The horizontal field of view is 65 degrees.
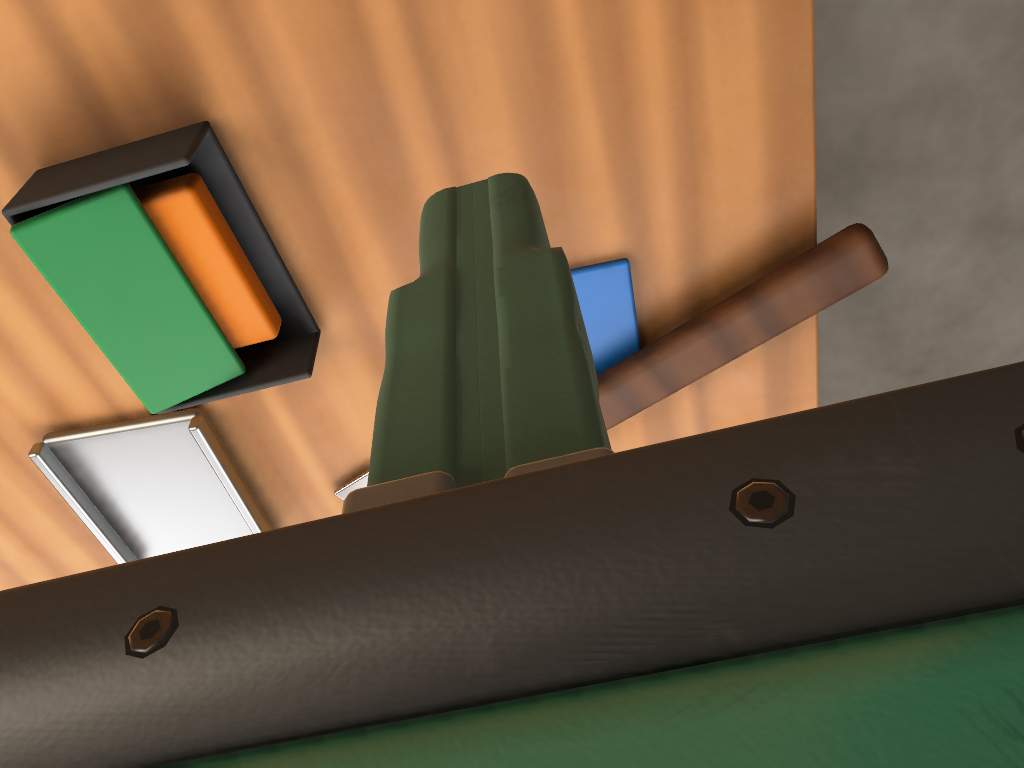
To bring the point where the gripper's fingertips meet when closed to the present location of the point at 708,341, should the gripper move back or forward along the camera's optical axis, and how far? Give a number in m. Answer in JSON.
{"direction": "forward", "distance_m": 0.194}

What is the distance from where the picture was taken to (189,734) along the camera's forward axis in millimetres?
58

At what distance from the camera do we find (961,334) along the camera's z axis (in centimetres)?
139.3

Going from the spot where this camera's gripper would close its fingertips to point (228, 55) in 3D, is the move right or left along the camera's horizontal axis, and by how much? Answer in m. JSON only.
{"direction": "left", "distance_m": 0.093}

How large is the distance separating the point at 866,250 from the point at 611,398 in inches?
4.79

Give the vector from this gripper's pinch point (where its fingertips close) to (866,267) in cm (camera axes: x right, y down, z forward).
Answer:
(14.7, -1.8, 17.2)

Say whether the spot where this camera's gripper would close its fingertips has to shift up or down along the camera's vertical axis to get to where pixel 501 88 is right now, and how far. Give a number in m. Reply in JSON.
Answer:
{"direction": "up", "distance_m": 0.077}

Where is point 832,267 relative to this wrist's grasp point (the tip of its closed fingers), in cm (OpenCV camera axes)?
(13.3, -1.8, 17.1)

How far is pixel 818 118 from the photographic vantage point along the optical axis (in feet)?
3.674

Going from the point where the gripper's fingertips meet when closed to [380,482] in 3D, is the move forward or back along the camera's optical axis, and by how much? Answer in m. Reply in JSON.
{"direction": "back", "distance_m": 0.059}

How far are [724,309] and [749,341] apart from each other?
0.019 metres

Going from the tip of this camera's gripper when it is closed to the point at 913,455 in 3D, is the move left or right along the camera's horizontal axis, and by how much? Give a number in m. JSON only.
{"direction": "right", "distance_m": 0.034}

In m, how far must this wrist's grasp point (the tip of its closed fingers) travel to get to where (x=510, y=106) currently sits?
0.158

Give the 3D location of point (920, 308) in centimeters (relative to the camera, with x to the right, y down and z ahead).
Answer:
(69.1, -12.8, 135.1)

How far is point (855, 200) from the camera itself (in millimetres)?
1208

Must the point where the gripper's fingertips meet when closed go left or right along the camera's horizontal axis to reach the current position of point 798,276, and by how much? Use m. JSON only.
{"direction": "right", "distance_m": 0.121}

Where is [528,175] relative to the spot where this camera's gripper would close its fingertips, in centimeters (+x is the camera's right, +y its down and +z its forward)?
(1.1, -5.1, 15.9)

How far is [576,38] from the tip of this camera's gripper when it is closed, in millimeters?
158

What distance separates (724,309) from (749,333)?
0.052 feet

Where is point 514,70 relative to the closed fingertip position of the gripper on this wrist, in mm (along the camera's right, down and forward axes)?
(5, -82, 133)
